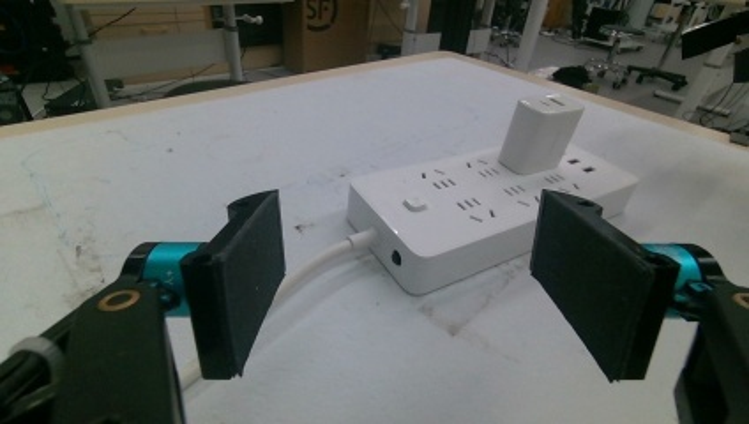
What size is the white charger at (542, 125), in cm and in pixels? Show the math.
True size ≈ 5.9 cm
Opposite edges: (526, 173), (554, 95)
Size in pixels = √((554 - 526)² + (173 - 95)²) = 83 px
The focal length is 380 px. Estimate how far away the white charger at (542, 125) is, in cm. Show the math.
Distance from the camera = focal length · true size / size in pixels = 380 · 5.9 / 83 = 27.0 cm
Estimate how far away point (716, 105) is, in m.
2.71
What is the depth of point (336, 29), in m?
2.83
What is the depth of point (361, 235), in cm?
22.3
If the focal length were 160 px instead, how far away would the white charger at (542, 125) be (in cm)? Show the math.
Distance from the camera = focal length · true size / size in pixels = 160 · 5.9 / 83 = 11.4 cm
